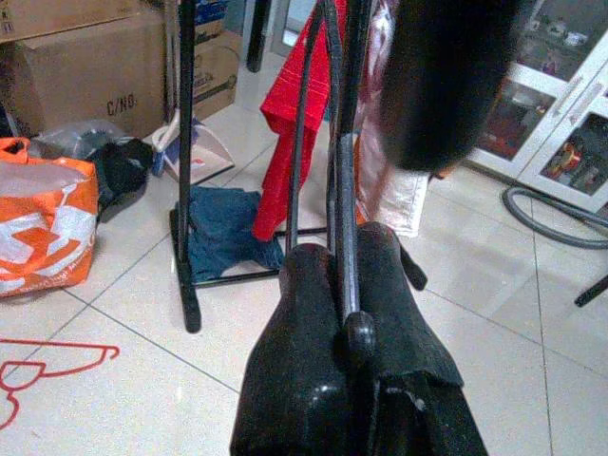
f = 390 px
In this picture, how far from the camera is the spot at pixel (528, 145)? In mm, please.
about 1588 millimeters

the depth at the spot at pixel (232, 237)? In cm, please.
about 107.5 centimeters

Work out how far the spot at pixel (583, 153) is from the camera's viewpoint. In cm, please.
about 152.3 centimeters

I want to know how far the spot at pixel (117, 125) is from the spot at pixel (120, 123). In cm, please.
about 1.2 centimeters

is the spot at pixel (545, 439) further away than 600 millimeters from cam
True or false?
true

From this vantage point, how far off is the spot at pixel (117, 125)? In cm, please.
about 116.5 centimeters

